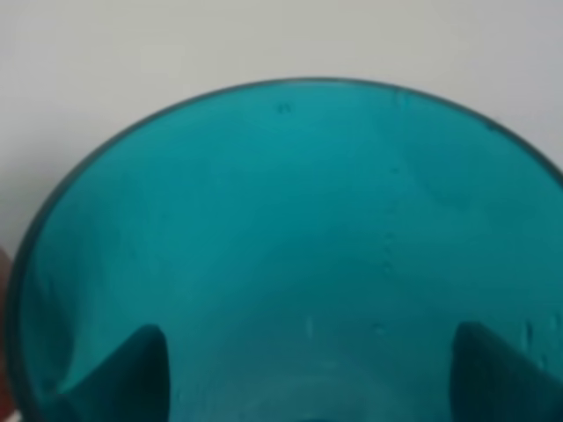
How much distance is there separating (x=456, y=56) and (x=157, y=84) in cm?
17.3

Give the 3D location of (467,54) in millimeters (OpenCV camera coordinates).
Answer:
(102, -84, 294)

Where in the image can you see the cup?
[290,246]

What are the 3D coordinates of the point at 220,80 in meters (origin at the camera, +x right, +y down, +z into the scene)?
(-0.036, -0.075, 0.317)

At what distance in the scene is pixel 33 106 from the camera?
328mm

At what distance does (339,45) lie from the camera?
326 mm

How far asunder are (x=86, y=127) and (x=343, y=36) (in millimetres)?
163

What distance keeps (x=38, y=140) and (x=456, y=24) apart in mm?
250

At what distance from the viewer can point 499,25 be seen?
310 millimetres

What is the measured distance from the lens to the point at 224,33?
14.33 inches

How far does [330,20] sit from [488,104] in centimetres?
13.6

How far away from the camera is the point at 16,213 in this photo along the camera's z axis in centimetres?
25.3

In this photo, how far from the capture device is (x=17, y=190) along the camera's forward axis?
266 millimetres

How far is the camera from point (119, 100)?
317 mm

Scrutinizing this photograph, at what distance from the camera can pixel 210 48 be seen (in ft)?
1.149

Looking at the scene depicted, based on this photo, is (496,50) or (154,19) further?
(154,19)
